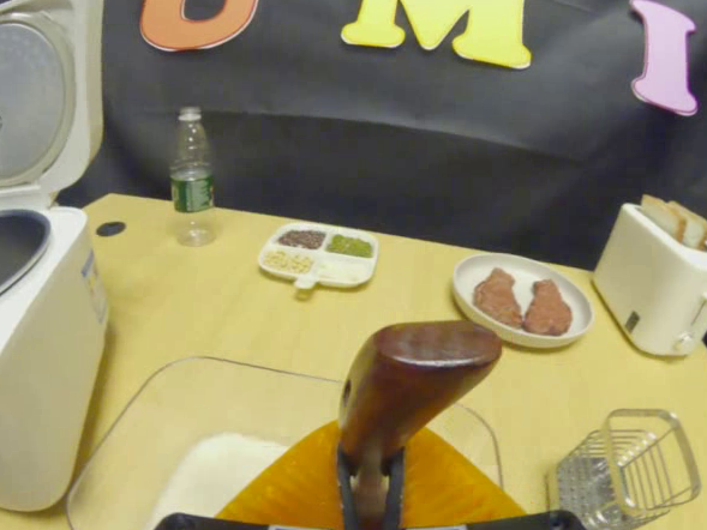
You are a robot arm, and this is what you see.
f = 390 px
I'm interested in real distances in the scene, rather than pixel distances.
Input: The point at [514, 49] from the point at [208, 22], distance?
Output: 0.587 meters
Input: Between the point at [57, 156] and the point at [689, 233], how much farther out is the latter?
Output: 0.145 meters
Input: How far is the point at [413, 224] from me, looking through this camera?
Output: 0.743 meters
